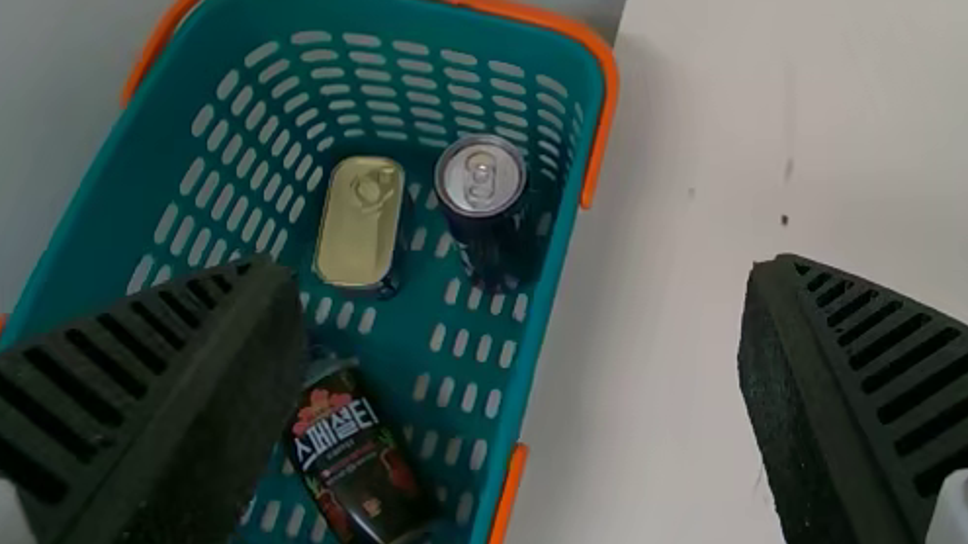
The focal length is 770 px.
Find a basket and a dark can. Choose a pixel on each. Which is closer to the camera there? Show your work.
Basket: pixel (274, 73), depth ≈ 52.6 cm
Dark can: pixel (349, 458), depth ≈ 47.3 cm
Depths: 47.3 < 52.6
Answer: dark can
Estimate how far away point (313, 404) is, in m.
0.486
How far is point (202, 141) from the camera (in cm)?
47.8
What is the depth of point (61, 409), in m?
0.081
